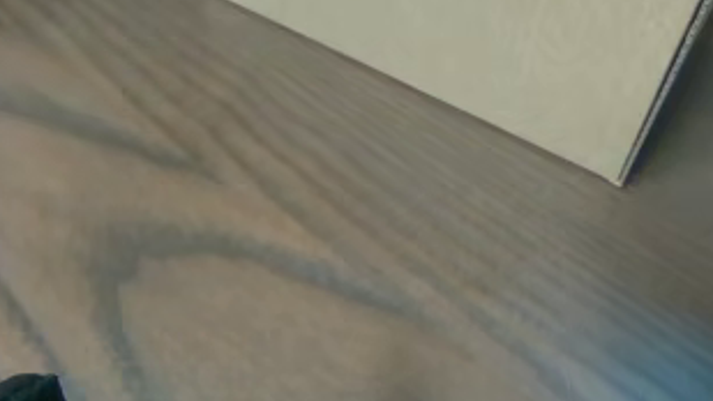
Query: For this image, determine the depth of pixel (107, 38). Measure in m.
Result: 0.305 meters.
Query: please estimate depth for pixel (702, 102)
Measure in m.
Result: 0.288 meters, roughly.
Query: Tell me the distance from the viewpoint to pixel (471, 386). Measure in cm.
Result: I'd say 22.2 centimeters.
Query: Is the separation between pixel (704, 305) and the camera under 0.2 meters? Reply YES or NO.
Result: NO
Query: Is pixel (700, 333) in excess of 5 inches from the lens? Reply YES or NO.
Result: YES
